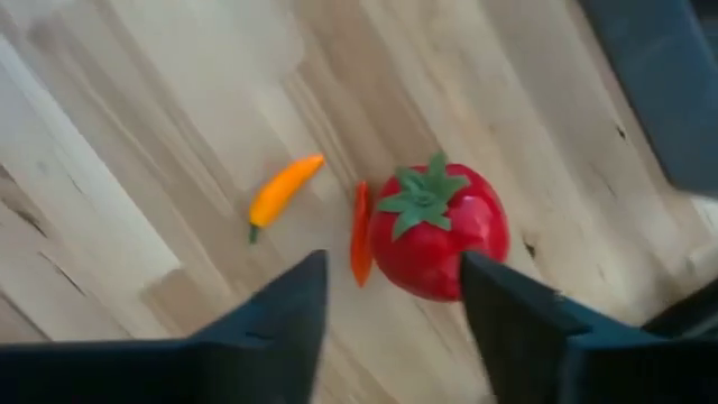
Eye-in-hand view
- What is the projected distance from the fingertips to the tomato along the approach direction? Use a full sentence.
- The approach depth from the fingertips to the tomato is about 4.6 cm.
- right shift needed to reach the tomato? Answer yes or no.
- Yes
